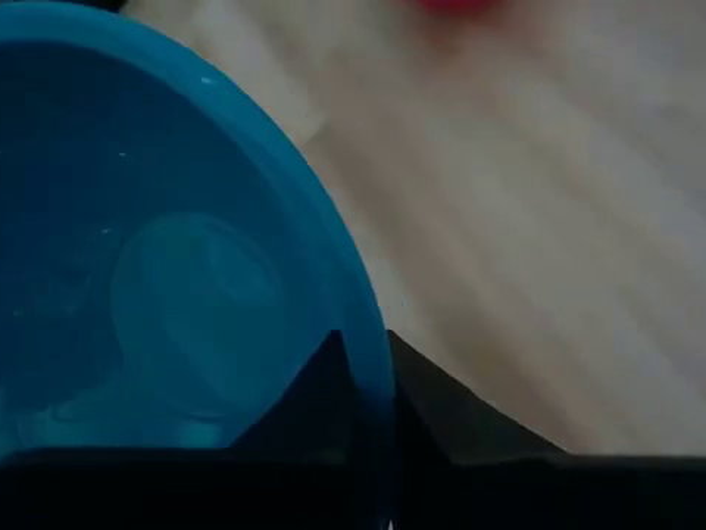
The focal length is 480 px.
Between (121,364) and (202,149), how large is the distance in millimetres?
84

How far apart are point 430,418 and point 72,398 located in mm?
139

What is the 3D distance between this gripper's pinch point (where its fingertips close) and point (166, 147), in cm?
7.1

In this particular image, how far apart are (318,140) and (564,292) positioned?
19.9 cm

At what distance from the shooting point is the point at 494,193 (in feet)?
0.98

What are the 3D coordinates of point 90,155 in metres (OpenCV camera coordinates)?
(-0.074, -0.031, 0.127)

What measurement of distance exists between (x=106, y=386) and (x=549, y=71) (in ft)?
0.97

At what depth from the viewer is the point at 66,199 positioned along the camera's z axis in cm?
13.7

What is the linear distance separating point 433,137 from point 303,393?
277 mm

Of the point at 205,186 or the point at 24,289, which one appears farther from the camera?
the point at 24,289

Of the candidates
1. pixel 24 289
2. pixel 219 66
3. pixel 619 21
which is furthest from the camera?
pixel 219 66

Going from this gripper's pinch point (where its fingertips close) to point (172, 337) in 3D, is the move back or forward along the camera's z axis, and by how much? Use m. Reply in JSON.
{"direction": "forward", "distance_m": 0.039}

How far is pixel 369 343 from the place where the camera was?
0.09 metres

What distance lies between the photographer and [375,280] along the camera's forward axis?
316mm

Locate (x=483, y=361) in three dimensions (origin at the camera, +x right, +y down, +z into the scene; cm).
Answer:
(7.4, 5.5, 28.0)

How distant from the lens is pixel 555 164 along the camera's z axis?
28.8 cm

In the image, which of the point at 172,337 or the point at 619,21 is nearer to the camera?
the point at 172,337

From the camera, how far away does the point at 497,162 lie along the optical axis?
301 mm

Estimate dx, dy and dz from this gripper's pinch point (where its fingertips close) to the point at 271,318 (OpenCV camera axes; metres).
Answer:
(-0.024, -0.004, 0.026)

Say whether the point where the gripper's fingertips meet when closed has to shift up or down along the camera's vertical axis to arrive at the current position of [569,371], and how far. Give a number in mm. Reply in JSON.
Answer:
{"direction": "down", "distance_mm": 38}

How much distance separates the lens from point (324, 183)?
13.66 inches

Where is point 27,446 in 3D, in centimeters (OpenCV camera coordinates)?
(-10.7, 6.0, 14.6)

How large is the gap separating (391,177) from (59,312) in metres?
0.23

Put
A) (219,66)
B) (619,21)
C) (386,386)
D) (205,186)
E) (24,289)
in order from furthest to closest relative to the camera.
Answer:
(219,66)
(619,21)
(24,289)
(205,186)
(386,386)

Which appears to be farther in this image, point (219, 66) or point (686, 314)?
point (219, 66)

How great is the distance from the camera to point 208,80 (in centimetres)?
8.6

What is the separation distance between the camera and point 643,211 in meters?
0.27
